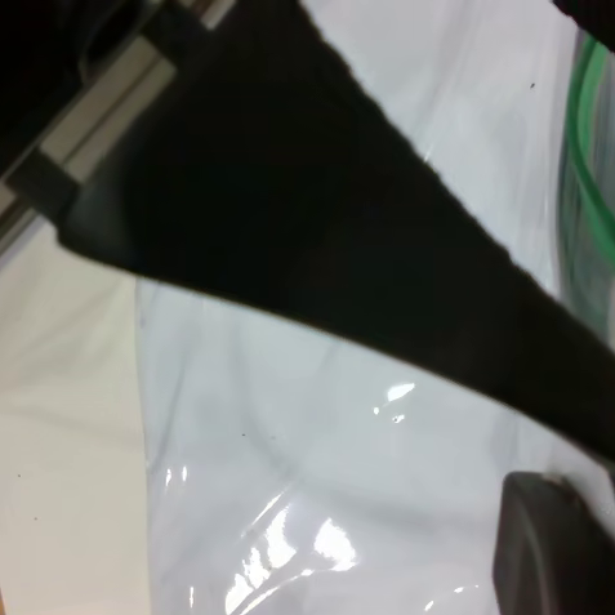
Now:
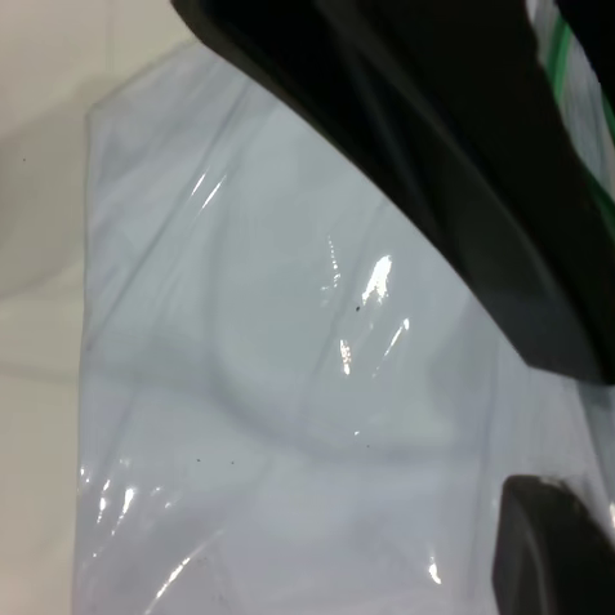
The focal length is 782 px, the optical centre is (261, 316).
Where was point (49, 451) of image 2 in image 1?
[122, 466]
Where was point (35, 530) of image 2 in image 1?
[124, 543]
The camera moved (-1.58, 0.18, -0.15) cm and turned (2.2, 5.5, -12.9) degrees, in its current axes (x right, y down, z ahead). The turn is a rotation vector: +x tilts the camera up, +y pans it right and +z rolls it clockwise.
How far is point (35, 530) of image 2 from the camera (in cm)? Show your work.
Match in image 1: (124, 543)
Lens distortion: small
With the camera's turn undone = (124, 543) rotated by (-2.2, -5.5, 12.9) degrees = (-9, 535)
Disparity in x = -9 − 35 = -44 px
Pixels from centre = -9 − 261 = -270 px
Depth = (focal length × move right − pixels from centre × move ahead) ÷ disparity = (782 × (-1.58) − (-270) × (-0.15)) ÷ (-44) = (-1235.56 − 40.5) ÷ (-44) = -1276.06 ÷ (-44) = 29.0 cm
